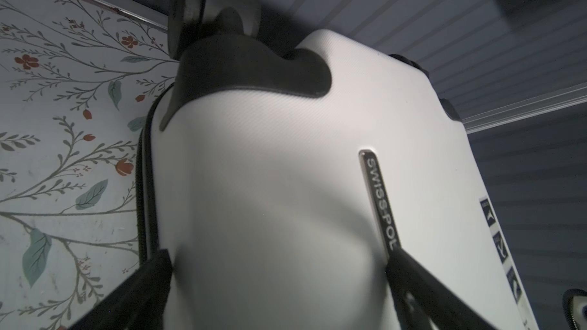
Taking the top-left corner as the origin, which would have the maximum y pixel coordinate, the white shell near (271, 178) or the black wheel near (187, 4)?
A) the black wheel
B) the white shell
=> B
If detections are sorted by top-left-origin y in descending order, which comes first, the black wheel near (187, 4) or the white shell near (271, 178)?
A) the black wheel
B) the white shell
=> B
